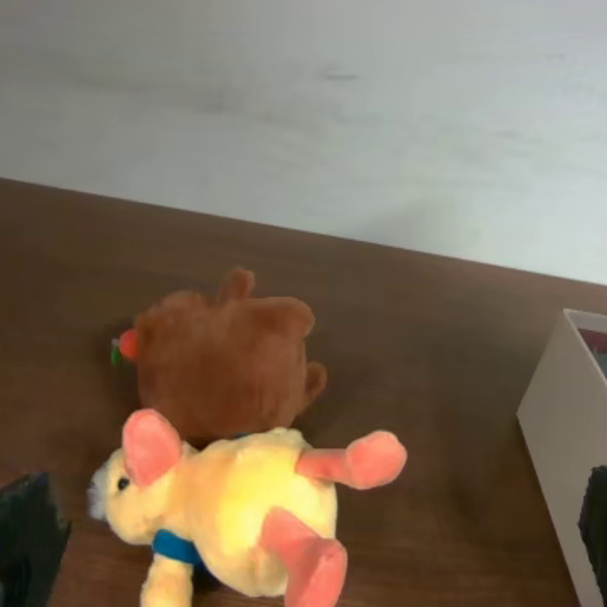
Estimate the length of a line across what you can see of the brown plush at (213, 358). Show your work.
Real size ~ 9.9 cm
Edges: (137, 377), (308, 336)
Size in the image = sqrt((308 - 137)**2 + (377 - 336)**2) = 176 px
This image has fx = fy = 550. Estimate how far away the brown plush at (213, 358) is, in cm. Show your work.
Depth = focal length * real size / size in the image = 550 * 9.9 / 176 = 30.9 cm
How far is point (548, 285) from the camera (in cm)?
60.8
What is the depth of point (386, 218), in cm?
61.5
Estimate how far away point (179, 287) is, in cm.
47.7
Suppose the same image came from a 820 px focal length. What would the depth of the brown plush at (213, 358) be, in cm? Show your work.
Depth = focal length * real size / size in the image = 820 * 9.9 / 176 = 46.1 cm
